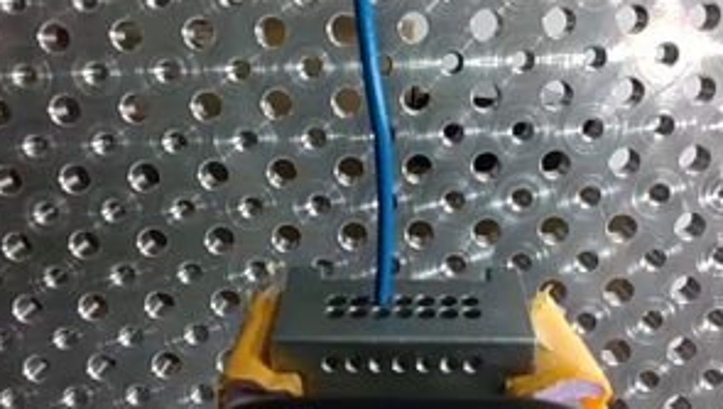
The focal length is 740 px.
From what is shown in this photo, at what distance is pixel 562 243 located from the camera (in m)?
0.219

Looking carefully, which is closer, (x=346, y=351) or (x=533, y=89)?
(x=346, y=351)

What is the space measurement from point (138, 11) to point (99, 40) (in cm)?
1.4

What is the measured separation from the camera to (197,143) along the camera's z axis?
216mm

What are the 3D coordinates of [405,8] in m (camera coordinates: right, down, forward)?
(0.012, -0.054, 0.205)

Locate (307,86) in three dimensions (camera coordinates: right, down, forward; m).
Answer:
(-0.015, -0.033, 0.211)

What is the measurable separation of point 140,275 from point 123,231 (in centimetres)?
1.4

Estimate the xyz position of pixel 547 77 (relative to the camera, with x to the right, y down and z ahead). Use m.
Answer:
(0.053, -0.036, 0.207)

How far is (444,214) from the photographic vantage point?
218mm

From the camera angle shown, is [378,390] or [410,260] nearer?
[378,390]

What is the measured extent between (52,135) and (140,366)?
0.075 meters

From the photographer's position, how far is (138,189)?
0.722ft

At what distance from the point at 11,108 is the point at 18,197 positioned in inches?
1.02

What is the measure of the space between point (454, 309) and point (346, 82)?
103mm

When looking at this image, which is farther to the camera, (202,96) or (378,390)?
(202,96)

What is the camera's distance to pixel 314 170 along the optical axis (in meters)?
0.217

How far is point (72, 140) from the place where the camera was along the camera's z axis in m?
0.217

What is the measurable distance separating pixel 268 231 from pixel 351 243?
0.083 ft

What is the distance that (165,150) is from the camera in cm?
21.7

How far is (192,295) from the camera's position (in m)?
0.227

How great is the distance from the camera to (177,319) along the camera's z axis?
0.753 ft
